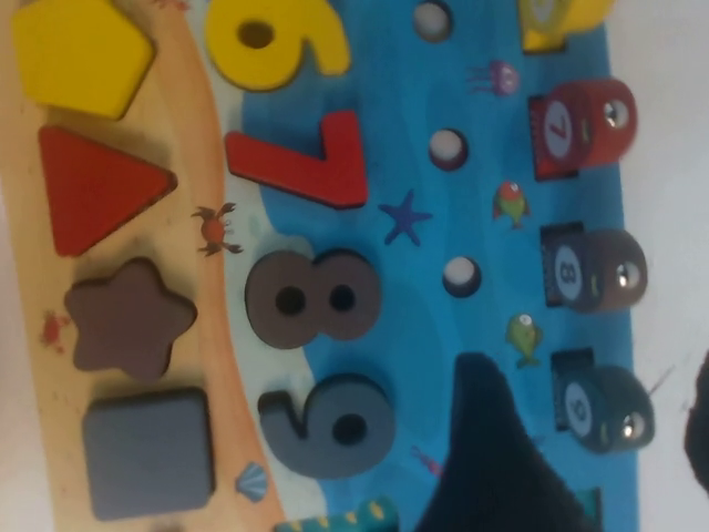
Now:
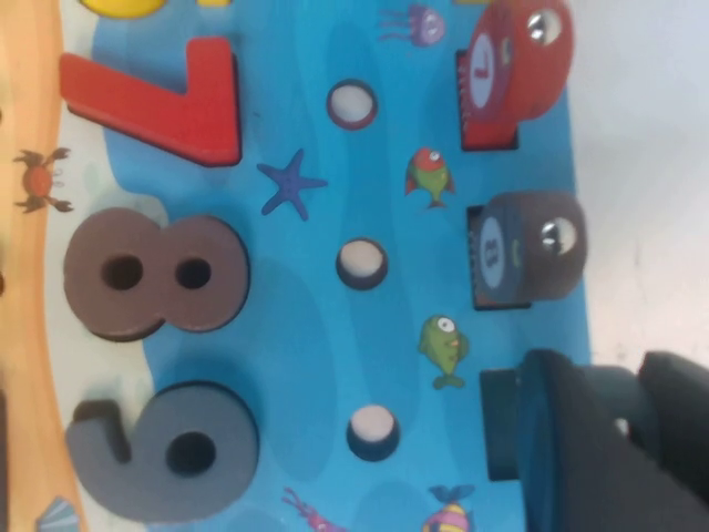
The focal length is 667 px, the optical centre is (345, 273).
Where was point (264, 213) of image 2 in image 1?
[386, 243]
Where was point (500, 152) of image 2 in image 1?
[565, 181]
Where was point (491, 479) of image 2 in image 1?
[557, 430]
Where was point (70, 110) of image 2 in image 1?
[231, 172]
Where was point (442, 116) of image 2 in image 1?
[520, 155]
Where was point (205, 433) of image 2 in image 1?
[359, 414]
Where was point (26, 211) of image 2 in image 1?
[207, 254]
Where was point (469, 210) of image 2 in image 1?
[541, 228]
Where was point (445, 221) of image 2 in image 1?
[524, 239]
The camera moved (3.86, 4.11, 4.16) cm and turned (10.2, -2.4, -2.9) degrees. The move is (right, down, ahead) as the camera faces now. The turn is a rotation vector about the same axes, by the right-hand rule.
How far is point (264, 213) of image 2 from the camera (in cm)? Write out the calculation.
In image 1: (386, 243)
Lens distortion: small
Without the rotation = (386, 243) rotated by (-10.2, 2.4, 2.9) degrees = (413, 365)
Disparity in y = 365 − 213 = 152 px
Pixels from centre = 365 − 273 = 92 px
Depth = (focal length × move down − pixels from centre × move ahead) ÷ disparity = (667 × 4.11 − 92 × 4.16) ÷ 152 = (2741.37 − 382.72) ÷ 152 = 2358.65 ÷ 152 = 15.5 cm
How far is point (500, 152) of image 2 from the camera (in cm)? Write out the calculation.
In image 1: (565, 181)
Lens distortion: small
Without the rotation = (565, 181) rotated by (-10.2, 2.4, 2.9) degrees = (596, 312)
Disparity in y = 312 − 152 = 160 px
Pixels from centre = 312 − 273 = 39 px
Depth = (focal length × move down − pixels from centre × move ahead) ÷ disparity = (667 × 4.11 − 39 × 4.16) ÷ 160 = (2741.37 − 162.24) ÷ 160 = 2579.13 ÷ 160 = 16.1 cm
